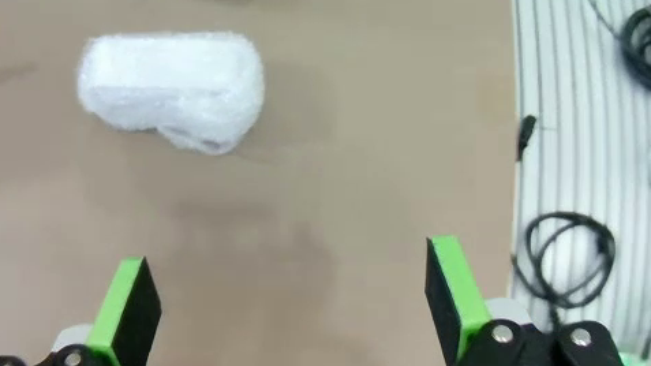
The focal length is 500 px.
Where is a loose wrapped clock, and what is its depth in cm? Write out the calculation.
Position in the image: (171, 88)
Edge pixels: (171, 34), (171, 141)
Size in pixels = 141 - 34 = 107 px
True size ≈ 8.9 cm
Depth = focal length · true size / size in pixels = 500 · 8.9 / 107 = 41.6 cm
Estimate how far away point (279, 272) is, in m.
0.432
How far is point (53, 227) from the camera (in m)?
0.430
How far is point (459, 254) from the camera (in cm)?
12.5
